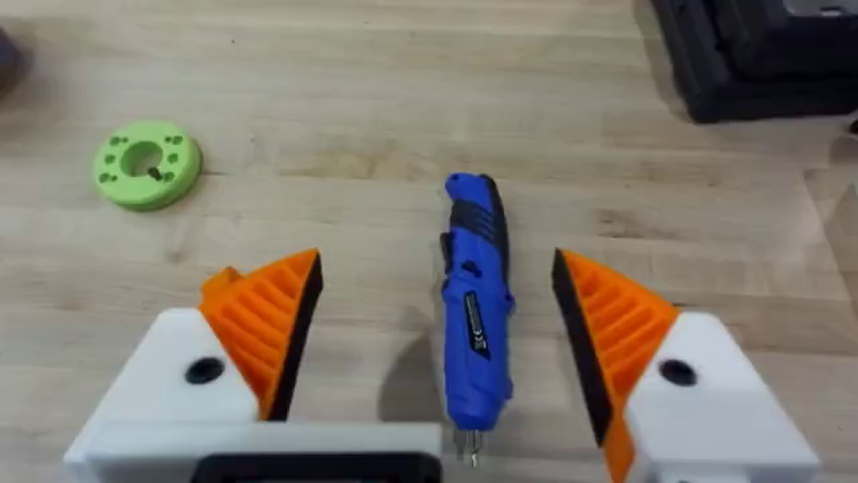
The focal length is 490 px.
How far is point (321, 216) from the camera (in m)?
0.440
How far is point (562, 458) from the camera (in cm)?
36.4
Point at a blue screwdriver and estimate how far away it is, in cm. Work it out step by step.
Position in the image: (475, 242)
Endpoints: (473, 175), (482, 434)
Apparent size = √((482 - 473)² + (434 - 175)²) = 259 px
True size ≈ 20.1 cm
Depth = focal length · true size / apparent size = 490 · 20.1 / 259 = 38.0 cm
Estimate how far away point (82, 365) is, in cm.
39.3
